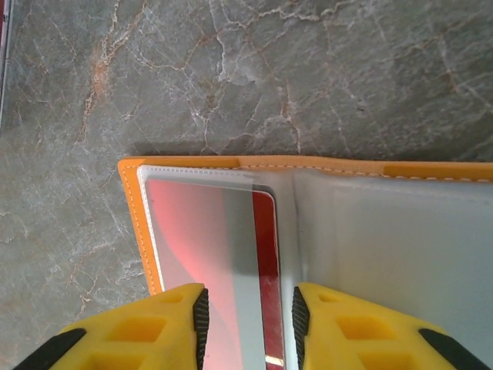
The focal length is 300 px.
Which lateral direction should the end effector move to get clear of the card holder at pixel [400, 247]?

Left.

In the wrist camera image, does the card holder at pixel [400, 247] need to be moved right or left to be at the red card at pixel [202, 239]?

Left.

